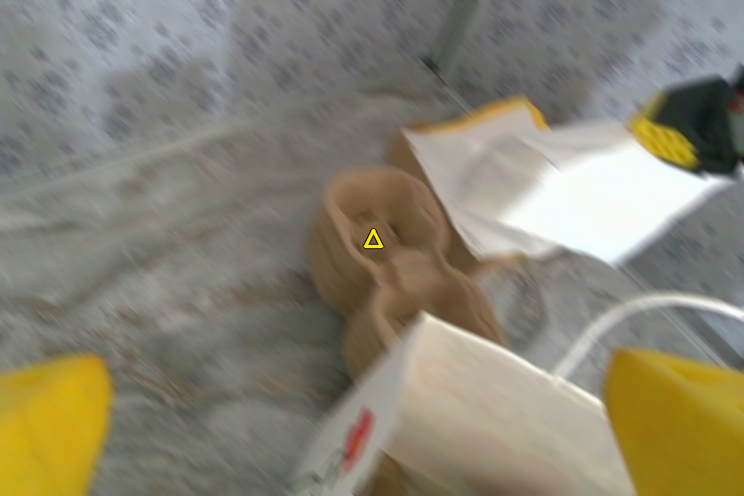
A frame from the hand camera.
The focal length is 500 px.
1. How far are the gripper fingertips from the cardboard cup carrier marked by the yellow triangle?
I'd put it at 38.6 centimetres.
